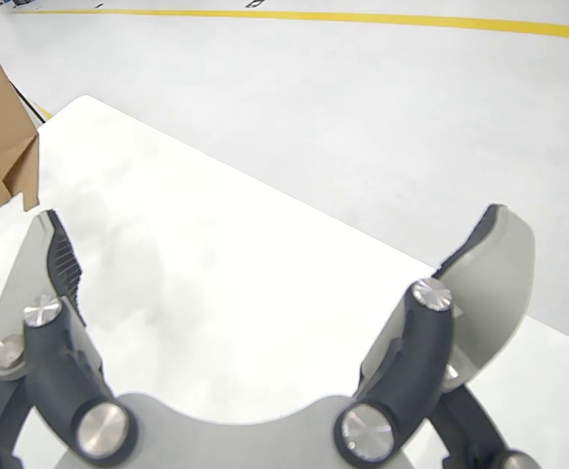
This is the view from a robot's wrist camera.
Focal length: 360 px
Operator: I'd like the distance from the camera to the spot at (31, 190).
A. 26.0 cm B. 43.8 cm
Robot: A
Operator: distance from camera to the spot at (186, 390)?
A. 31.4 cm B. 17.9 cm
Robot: A
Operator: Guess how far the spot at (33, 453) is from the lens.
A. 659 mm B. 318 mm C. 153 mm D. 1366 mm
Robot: B
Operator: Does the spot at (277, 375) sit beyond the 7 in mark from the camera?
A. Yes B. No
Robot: A
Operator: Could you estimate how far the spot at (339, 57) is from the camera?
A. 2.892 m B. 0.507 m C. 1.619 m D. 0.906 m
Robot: C
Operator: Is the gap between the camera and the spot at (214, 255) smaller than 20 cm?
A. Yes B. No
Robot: B
